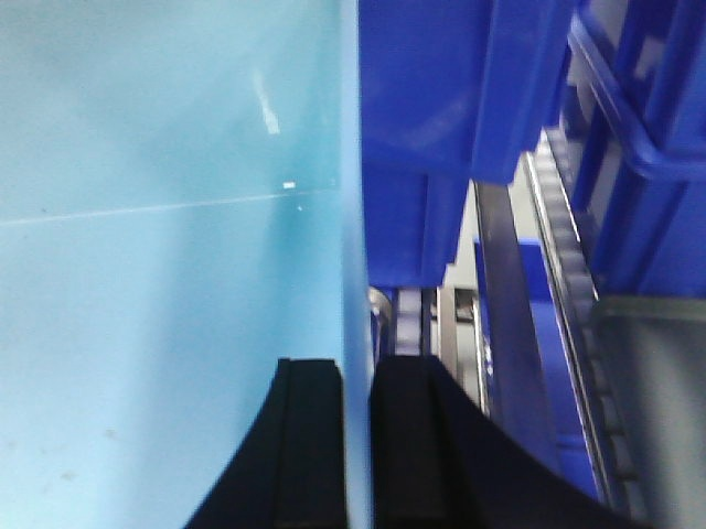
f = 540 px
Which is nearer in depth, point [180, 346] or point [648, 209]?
point [180, 346]
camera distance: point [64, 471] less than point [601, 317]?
yep
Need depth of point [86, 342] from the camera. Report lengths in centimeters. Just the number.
22.3
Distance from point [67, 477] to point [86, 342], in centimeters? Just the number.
5.1
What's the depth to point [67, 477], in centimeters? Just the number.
20.8
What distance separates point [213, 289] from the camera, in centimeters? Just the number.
23.3
